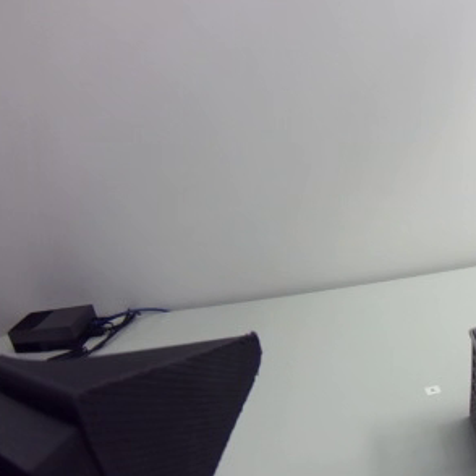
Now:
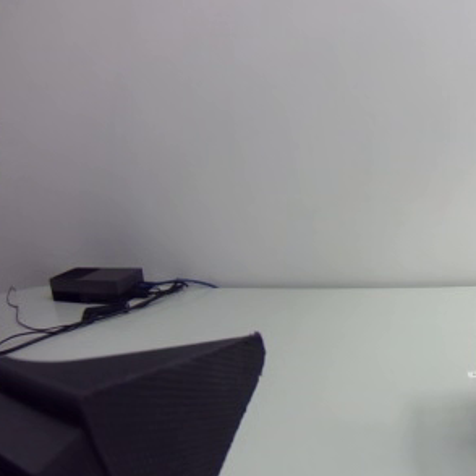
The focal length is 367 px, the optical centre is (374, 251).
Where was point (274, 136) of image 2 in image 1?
[201, 148]
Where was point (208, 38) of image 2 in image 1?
[121, 52]
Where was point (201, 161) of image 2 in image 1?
[132, 184]
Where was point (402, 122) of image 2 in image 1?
[334, 115]
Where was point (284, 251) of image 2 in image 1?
[229, 265]
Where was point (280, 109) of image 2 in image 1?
[204, 118]
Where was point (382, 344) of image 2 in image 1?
[338, 362]
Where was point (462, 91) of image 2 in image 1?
[395, 75]
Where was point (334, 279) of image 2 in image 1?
[283, 286]
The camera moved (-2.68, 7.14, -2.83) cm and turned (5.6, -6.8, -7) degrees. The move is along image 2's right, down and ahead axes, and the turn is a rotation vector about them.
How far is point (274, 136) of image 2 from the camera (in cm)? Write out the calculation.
Match in image 1: (201, 148)
Lens distortion: too large to triangulate
Depth ~ 73.4 cm
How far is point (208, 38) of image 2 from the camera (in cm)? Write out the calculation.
Match in image 1: (121, 52)
Lens distortion: too large to triangulate
Depth ~ 67.0 cm
